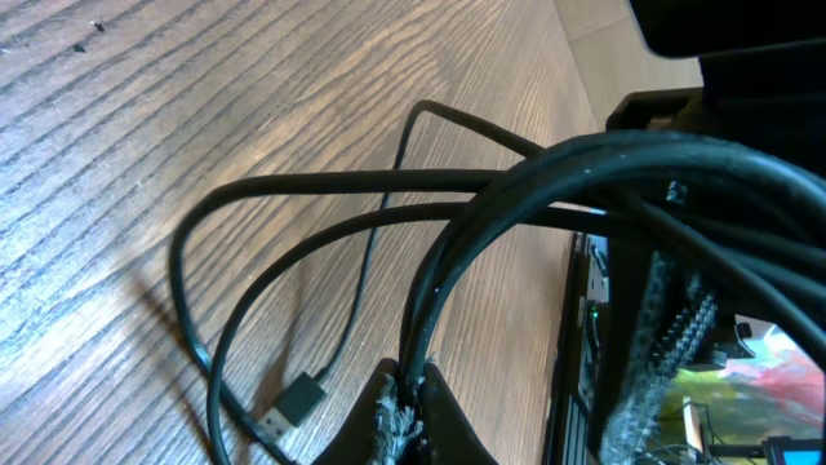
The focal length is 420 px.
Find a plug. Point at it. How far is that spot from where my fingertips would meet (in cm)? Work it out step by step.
Where the fingertips would meet: pixel (410, 382), depth ≈ 9.5 cm
Plug: pixel (300, 399), depth ≈ 18.1 cm
Forward = object depth − fingertip depth = 18.1 − 9.5 = 8.6 cm
Right of the fingertips ≈ -4.9 cm
Down from the fingertips ≈ 3.8 cm
Distance = √(forward² + right² + down²) = √(8.6² + (-4.9)² + 3.8²) = 10.6 cm
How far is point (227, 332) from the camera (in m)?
0.16
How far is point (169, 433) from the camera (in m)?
0.15
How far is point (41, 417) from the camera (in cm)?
12.1
